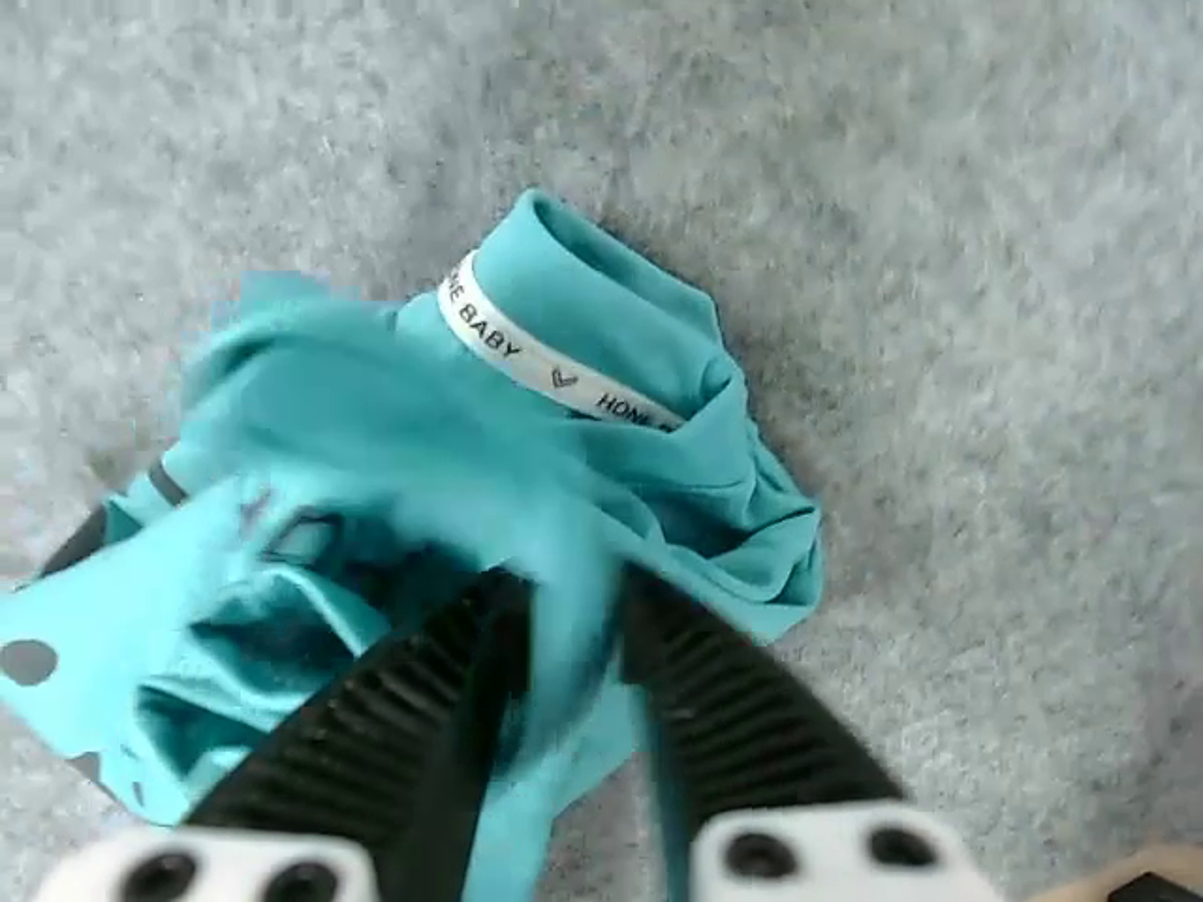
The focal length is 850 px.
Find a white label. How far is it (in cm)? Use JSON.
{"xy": [566, 367], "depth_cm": 15.9}
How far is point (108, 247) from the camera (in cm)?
19.3
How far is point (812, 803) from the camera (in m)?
0.08
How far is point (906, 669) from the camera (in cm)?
20.3
